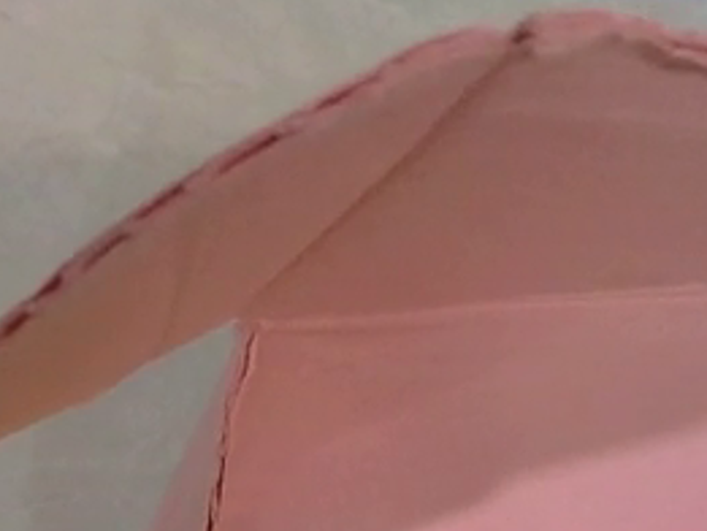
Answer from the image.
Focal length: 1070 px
For this image, determine the depth of the back panel at pixel x=637, y=258. Reply in plain English.
Looking through the camera, the back panel at pixel x=637, y=258 is about 0.103 m away.
Which one's nearer, the point at x=659, y=288 or the point at x=507, y=17? Reply in plain English.
When the point at x=659, y=288 and the point at x=507, y=17 are compared by distance to the camera, the closer is the point at x=659, y=288.
Judge whether the point at x=258, y=442 lies more than 0.04 m away from the camera. Reply YES or NO.
YES
How far is the point at x=115, y=144 to the back panel at pixel x=637, y=258? Reply in plain English.
The straight-line distance between the point at x=115, y=144 and the back panel at pixel x=637, y=258 is 0.251 m.
So how much further back is the point at x=329, y=6 than the point at x=543, y=440, then? Reply in plain English.
Taking the point at x=543, y=440 as the reference, the point at x=329, y=6 is farther away by 0.303 m.
Tell which is farther away: the point at x=115, y=144 or the point at x=494, y=405. Reply in plain English.
Looking at the point at x=115, y=144 and the point at x=494, y=405, the one further back is the point at x=115, y=144.
